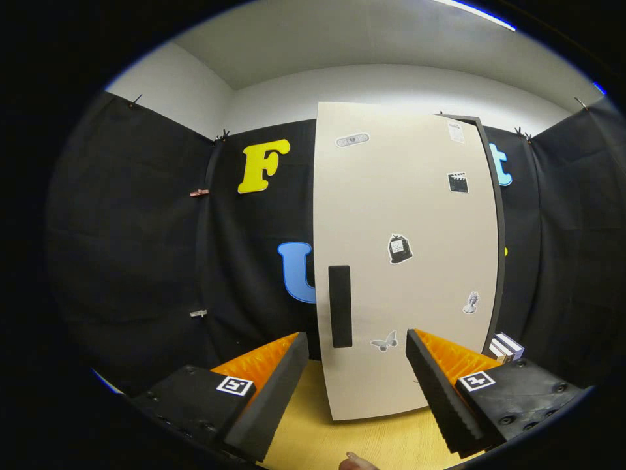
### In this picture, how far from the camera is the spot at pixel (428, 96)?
The spot at pixel (428, 96) sits about 31.7 inches away.

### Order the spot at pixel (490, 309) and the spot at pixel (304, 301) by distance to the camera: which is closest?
the spot at pixel (490, 309)

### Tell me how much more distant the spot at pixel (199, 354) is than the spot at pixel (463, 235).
The spot at pixel (199, 354) sits 18.7 inches further back.

